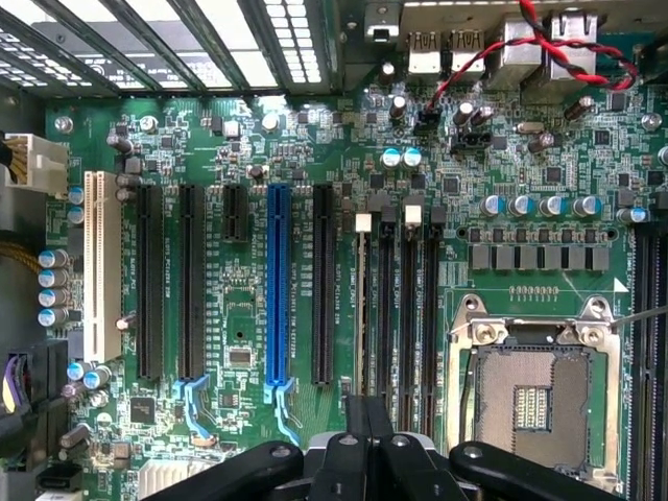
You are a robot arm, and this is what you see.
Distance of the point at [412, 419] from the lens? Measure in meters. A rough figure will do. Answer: Roughly 0.19 m.
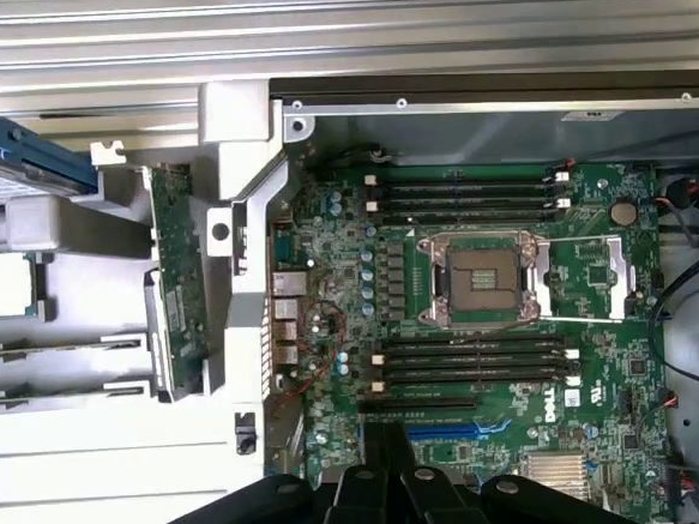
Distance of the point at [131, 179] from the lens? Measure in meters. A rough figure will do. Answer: Roughly 0.38 m.
